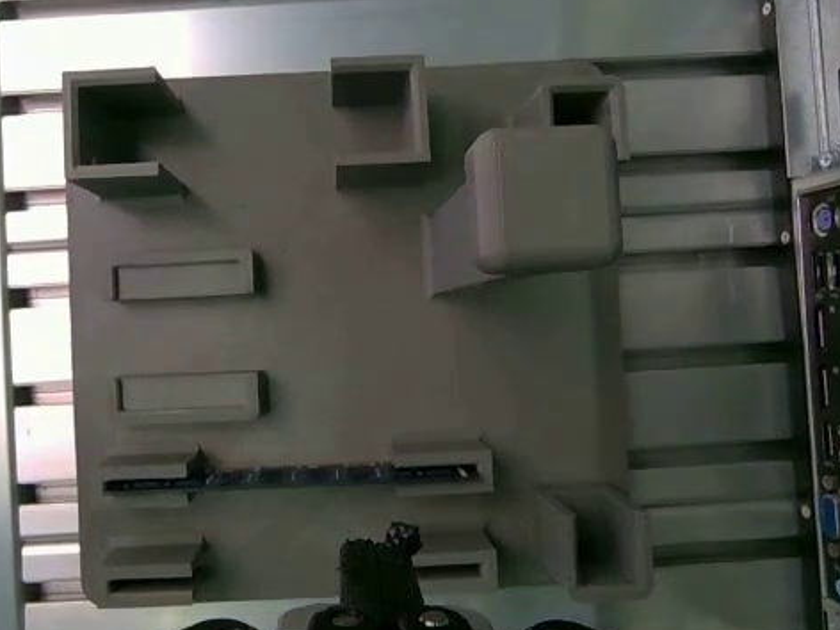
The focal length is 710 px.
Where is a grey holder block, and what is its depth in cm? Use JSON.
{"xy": [111, 107], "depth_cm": 26.7}
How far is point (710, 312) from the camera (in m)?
0.285
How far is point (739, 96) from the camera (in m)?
0.287
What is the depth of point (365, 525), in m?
0.275
